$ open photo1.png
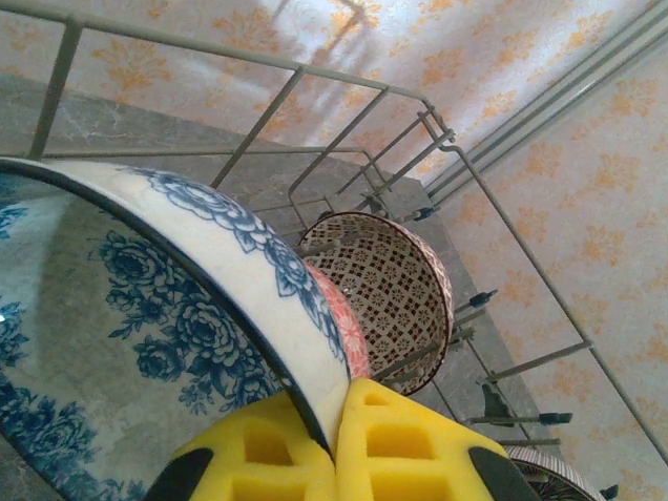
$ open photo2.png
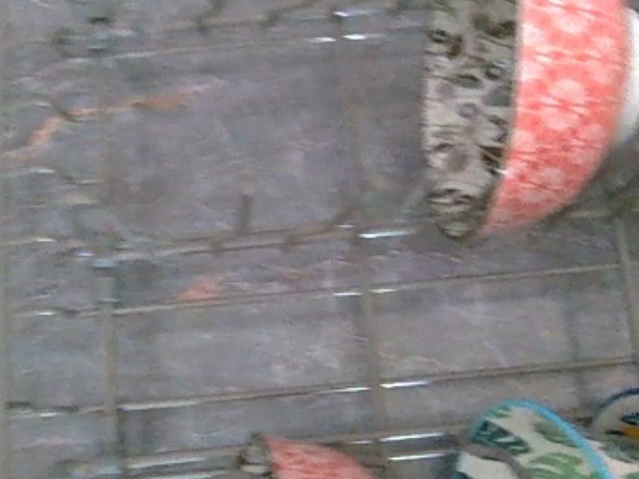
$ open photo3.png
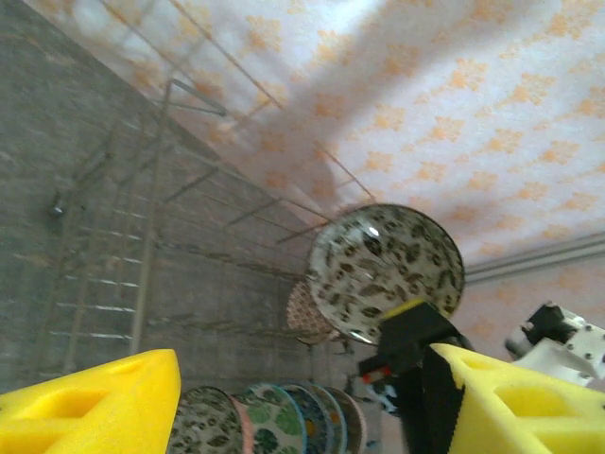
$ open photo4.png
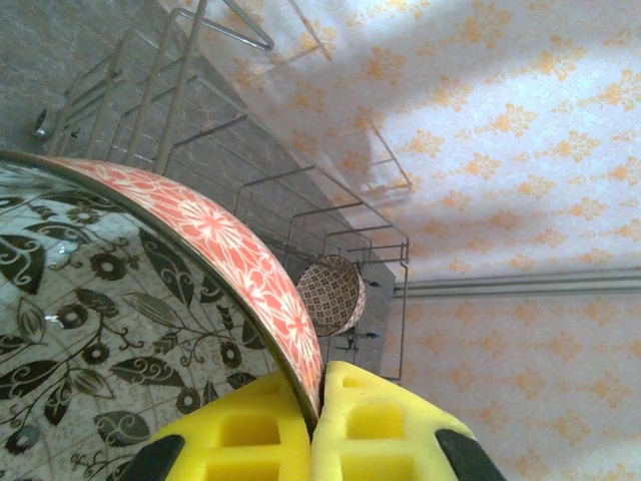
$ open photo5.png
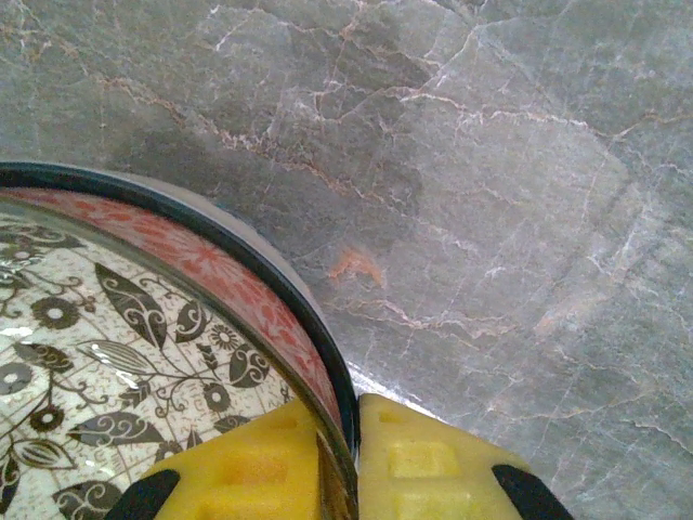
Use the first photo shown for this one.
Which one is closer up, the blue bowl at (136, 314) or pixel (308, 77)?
blue bowl at (136, 314)

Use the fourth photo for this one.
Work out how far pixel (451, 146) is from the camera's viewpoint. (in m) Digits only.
0.592

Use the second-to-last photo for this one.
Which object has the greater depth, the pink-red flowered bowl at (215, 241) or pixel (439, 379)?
pixel (439, 379)

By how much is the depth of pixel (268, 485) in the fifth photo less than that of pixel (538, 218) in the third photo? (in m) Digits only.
0.659

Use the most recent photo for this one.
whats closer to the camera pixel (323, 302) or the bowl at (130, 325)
bowl at (130, 325)

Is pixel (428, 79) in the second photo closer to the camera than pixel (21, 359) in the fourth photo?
No

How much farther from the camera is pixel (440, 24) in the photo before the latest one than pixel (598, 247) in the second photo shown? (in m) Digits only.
0.115

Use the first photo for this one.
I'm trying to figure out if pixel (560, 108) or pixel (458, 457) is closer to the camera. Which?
pixel (458, 457)

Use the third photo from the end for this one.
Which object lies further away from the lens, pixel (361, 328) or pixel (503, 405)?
pixel (361, 328)

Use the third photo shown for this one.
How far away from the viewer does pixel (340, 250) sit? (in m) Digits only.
0.319

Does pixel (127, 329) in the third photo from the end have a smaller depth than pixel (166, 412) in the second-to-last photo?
No

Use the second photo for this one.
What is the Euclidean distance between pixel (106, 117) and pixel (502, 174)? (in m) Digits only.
0.219

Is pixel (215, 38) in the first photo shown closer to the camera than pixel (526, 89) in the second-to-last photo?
Yes

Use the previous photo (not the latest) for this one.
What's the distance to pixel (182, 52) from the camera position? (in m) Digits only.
0.525

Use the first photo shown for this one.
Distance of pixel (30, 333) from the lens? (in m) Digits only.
0.125

